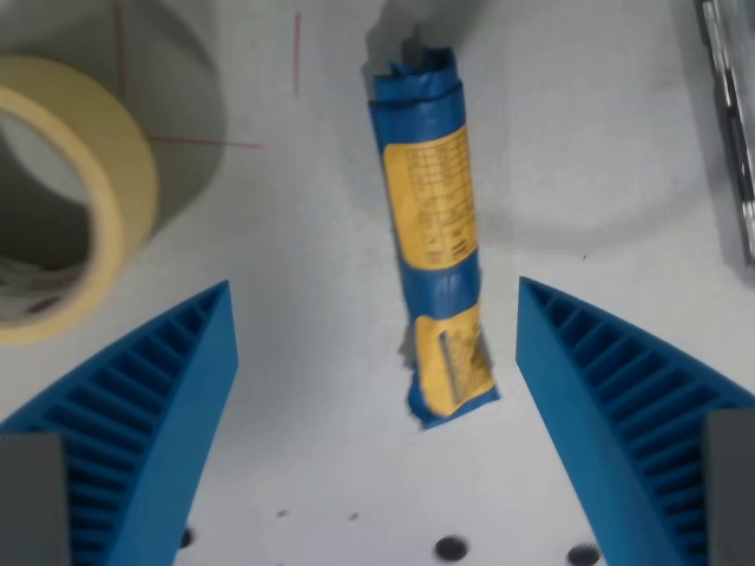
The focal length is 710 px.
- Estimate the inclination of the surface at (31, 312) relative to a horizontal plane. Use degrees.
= 84
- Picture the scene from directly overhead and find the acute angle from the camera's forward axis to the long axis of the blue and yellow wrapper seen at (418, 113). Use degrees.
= 9
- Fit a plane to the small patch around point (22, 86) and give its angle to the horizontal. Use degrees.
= 90
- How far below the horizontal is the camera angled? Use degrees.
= 66
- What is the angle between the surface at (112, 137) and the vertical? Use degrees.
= 0
